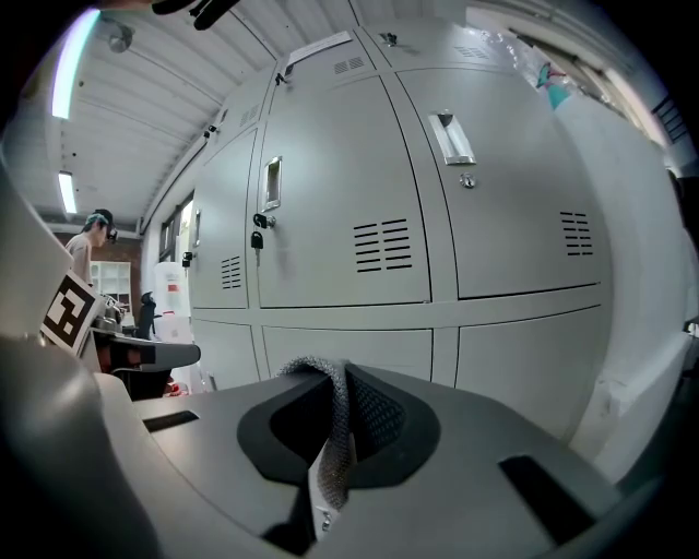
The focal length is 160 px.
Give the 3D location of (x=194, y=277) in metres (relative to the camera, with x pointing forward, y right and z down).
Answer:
(0.343, -0.406, -0.012)

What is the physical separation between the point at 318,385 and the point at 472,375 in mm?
194

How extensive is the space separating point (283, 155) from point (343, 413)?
1.201ft

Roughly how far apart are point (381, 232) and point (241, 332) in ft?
0.989

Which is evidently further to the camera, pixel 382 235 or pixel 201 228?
pixel 201 228

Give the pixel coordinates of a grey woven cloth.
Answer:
[340,450]

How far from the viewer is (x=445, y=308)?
0.565ft

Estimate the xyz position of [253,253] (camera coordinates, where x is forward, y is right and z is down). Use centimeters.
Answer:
(26.4, -16.5, -5.0)

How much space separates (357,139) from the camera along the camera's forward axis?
202 mm

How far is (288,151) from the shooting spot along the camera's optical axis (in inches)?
9.52

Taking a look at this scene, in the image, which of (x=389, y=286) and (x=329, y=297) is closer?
(x=389, y=286)

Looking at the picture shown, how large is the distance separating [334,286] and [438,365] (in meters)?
0.163

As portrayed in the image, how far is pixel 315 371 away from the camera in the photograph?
9.3 centimetres

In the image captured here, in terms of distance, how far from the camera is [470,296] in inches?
6.42

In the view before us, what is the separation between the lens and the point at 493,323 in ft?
0.501

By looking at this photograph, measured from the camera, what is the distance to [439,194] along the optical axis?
172mm

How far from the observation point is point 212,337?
1.039 feet

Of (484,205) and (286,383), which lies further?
(484,205)
